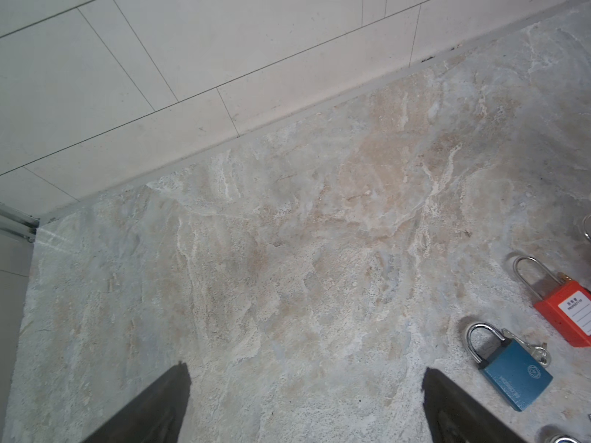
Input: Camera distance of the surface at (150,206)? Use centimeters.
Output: Roughly 40.5 cm from the viewpoint.
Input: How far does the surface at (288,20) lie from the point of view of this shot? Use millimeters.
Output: Estimated at 355 mm.
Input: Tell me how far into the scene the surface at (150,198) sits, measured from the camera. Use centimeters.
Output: 41.3 cm from the camera.
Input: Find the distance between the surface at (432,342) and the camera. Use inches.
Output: 9.8 in, roughly.
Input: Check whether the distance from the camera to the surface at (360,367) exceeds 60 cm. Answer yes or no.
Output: no
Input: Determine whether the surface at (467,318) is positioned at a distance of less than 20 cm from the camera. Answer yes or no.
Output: no
